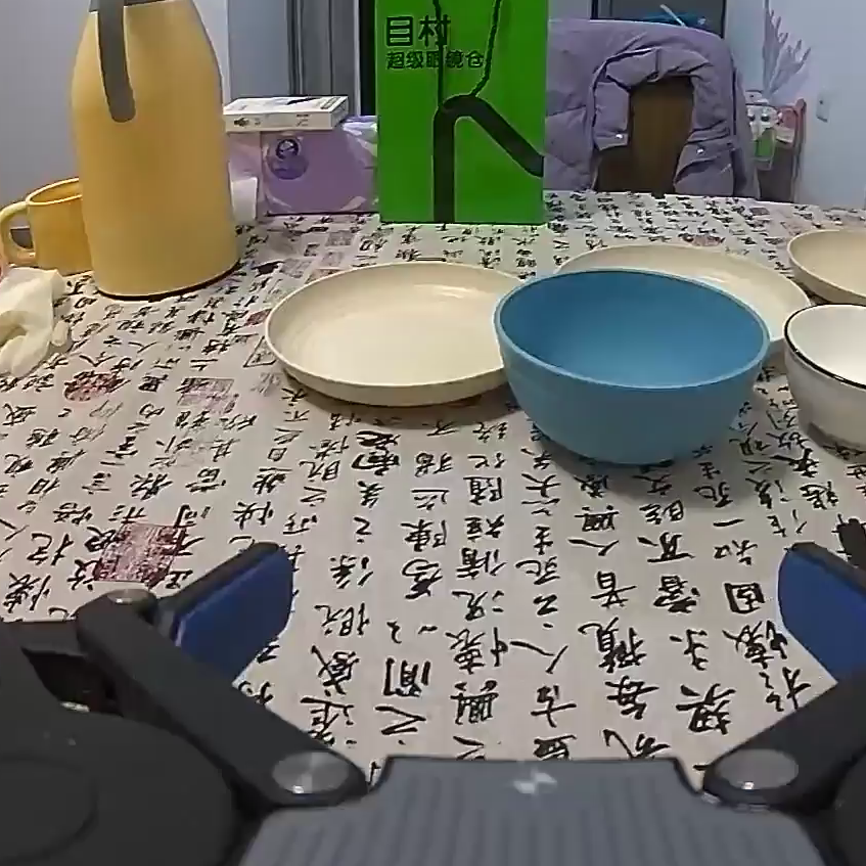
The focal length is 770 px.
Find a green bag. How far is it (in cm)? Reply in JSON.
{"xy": [458, 29], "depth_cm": 71.4}
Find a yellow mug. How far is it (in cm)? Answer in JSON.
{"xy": [49, 209], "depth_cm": 63.6}
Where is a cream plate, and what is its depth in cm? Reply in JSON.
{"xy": [396, 333], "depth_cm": 56.2}
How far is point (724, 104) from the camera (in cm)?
138.2
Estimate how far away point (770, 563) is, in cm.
35.5
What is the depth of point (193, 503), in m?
0.377
